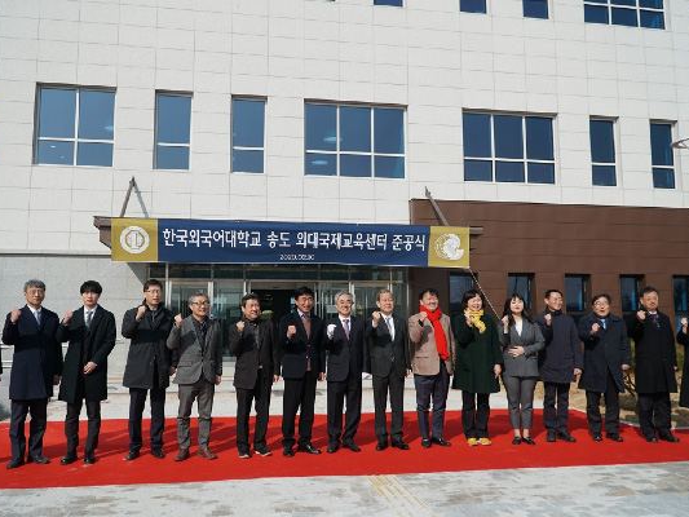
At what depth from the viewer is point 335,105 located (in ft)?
47.2

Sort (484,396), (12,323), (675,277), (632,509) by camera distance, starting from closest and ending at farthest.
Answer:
(632,509)
(12,323)
(484,396)
(675,277)

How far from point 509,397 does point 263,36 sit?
1086cm

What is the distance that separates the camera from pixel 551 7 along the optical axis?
616 inches

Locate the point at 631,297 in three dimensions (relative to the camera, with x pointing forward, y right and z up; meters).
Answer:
(15.26, 7.75, -1.06)

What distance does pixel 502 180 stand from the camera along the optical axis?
14.8 m

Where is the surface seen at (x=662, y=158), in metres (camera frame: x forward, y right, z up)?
(15.78, 8.86, 2.80)

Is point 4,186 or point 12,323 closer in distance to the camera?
point 12,323

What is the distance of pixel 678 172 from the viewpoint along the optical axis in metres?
15.7

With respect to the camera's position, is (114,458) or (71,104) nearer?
(114,458)

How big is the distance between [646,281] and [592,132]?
4.27 metres

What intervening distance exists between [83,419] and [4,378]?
469cm

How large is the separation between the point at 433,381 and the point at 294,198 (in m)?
7.82

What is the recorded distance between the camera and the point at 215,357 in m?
6.29

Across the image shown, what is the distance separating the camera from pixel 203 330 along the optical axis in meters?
6.31

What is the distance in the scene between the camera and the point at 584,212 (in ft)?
48.6

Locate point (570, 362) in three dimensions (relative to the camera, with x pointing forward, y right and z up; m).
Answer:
(7.23, 2.90, -1.33)

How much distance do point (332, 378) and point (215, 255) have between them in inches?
251

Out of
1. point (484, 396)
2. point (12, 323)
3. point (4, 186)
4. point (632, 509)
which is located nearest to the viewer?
point (632, 509)

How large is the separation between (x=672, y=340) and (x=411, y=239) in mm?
6241

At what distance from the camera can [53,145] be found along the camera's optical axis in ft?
42.9

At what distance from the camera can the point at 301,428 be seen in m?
6.39

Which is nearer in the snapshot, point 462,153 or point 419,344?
point 419,344
